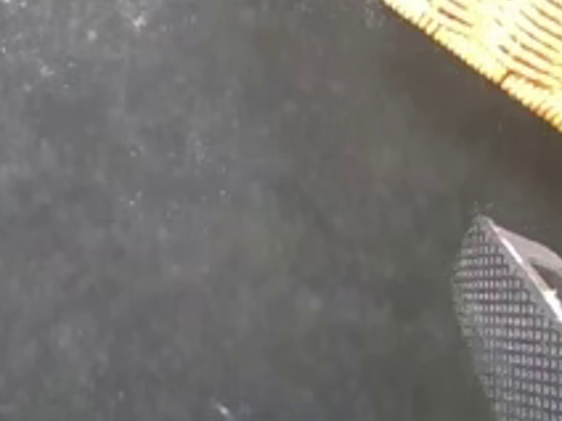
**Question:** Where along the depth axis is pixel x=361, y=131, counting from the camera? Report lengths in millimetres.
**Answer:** 299

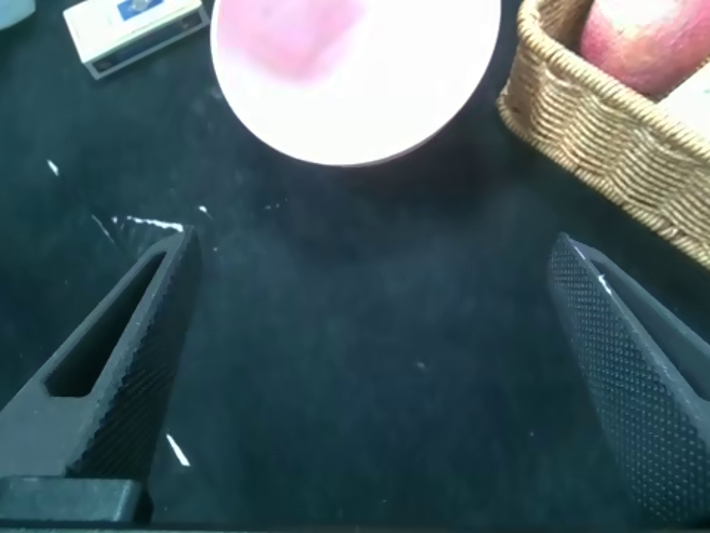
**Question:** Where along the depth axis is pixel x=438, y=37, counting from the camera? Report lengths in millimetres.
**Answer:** 251

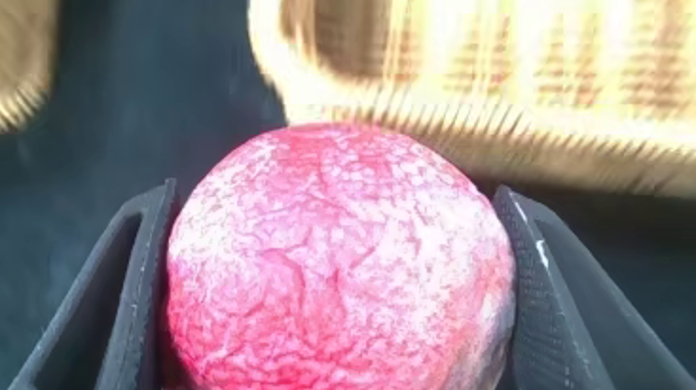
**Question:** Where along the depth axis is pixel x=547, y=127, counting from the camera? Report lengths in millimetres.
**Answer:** 160

